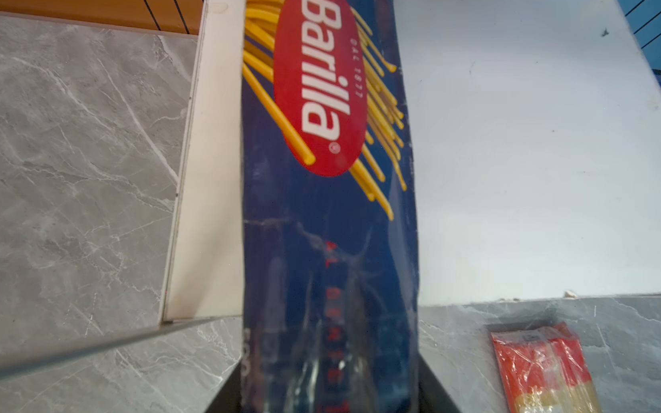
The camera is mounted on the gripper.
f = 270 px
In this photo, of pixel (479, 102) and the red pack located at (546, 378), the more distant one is the red pack located at (546, 378).
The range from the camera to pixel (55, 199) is 10.6 inches.
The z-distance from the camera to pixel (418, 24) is 6.5 inches.
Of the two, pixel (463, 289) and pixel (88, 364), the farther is pixel (88, 364).
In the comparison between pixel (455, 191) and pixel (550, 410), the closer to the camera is pixel (455, 191).
